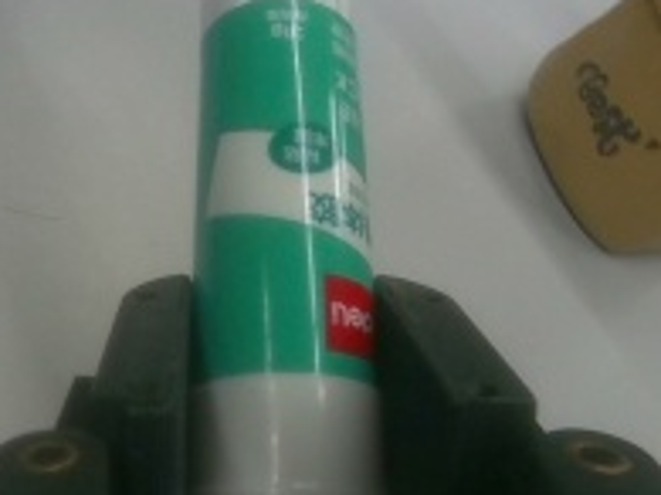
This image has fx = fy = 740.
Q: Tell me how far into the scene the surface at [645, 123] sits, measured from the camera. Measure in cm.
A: That's 23.3 cm.
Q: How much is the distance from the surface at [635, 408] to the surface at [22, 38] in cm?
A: It comes to 20.8 cm.
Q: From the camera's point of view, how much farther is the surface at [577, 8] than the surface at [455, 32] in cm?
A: The surface at [577, 8] is farther by 4.8 cm.
